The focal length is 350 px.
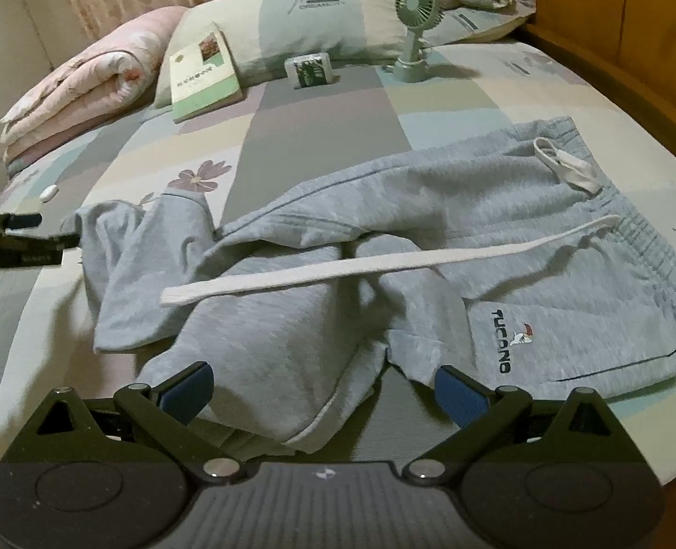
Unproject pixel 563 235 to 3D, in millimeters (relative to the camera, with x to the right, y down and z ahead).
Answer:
(198, -35, 259)

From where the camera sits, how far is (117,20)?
1.585 metres

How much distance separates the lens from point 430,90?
1.759 feet

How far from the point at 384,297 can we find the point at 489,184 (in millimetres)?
175

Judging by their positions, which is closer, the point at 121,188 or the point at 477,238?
the point at 477,238

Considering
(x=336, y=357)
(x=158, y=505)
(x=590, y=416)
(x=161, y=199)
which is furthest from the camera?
(x=161, y=199)

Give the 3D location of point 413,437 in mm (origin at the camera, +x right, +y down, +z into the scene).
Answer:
(50, 106, 208)

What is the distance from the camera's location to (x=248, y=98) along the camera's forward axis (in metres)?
0.661

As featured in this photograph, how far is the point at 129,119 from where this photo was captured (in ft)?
2.617

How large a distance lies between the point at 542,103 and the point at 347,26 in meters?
0.430

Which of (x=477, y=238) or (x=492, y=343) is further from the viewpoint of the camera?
(x=477, y=238)

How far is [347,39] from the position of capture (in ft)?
2.043

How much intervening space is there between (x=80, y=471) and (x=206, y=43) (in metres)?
0.893

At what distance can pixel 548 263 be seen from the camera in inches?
10.04

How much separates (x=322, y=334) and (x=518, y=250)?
17.9cm

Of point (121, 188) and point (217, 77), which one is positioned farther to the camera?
point (217, 77)

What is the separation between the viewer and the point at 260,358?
167mm

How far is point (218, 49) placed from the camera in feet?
2.138

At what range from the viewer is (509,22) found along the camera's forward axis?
2.245ft

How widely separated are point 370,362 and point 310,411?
65 mm

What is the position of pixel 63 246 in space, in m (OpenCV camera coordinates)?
(-0.287, -0.033, 0.284)

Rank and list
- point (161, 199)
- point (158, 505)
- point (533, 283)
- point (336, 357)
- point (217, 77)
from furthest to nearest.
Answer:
point (217, 77), point (161, 199), point (533, 283), point (336, 357), point (158, 505)

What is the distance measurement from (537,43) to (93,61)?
1.252 meters
